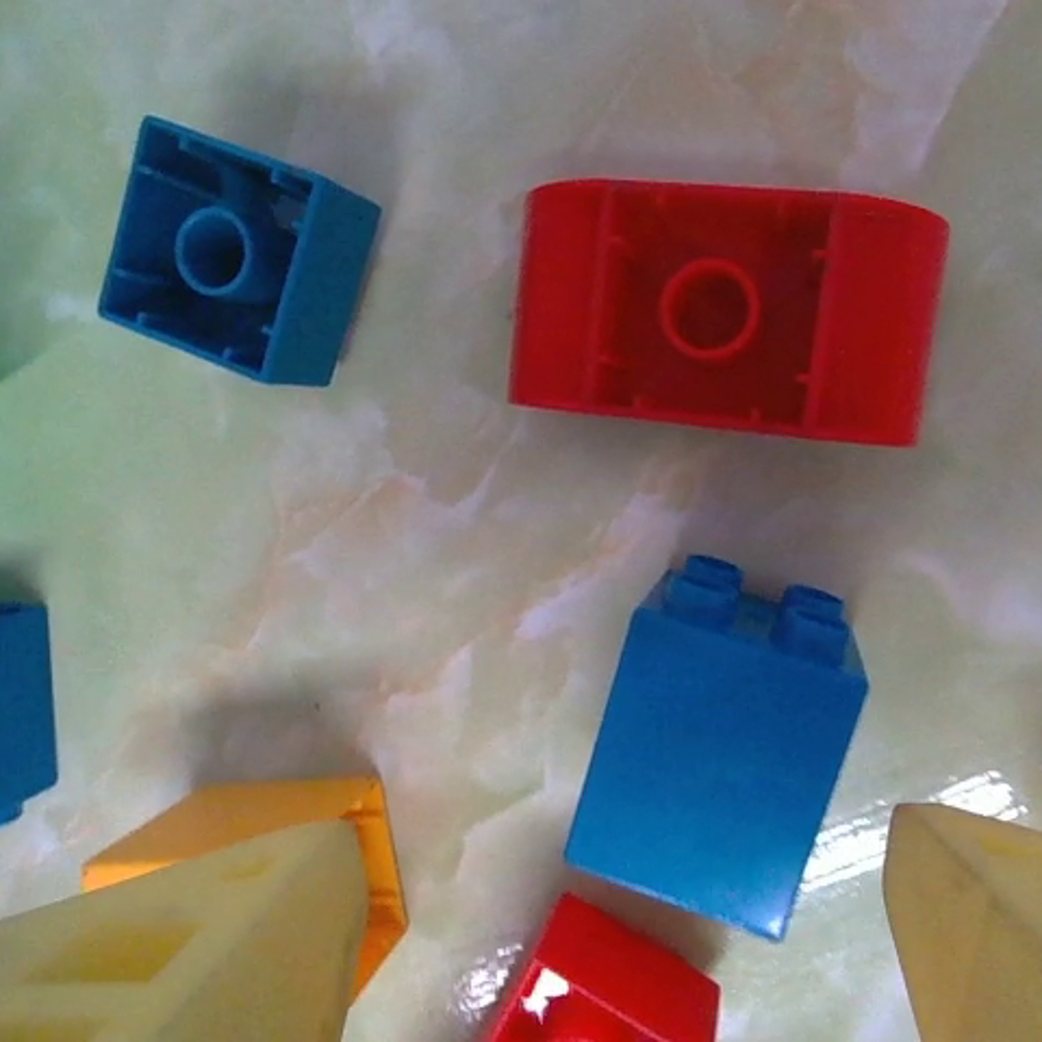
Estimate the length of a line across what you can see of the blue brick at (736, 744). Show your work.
Real span ≈ 3.1 cm
Opposite edges: (608, 700), (836, 779)
Span in the image = √((836 - 608)² + (779 - 700)²) = 241 px
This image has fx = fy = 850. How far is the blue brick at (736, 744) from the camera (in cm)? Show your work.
Depth = focal length · real span / span in the image = 850 · 3.1 / 241 = 10.9 cm
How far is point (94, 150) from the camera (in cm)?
15.4
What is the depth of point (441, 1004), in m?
0.161
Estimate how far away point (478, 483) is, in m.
0.147
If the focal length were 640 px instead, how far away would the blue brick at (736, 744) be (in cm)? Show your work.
Depth = focal length · real span / span in the image = 640 · 3.1 / 241 = 8.2 cm
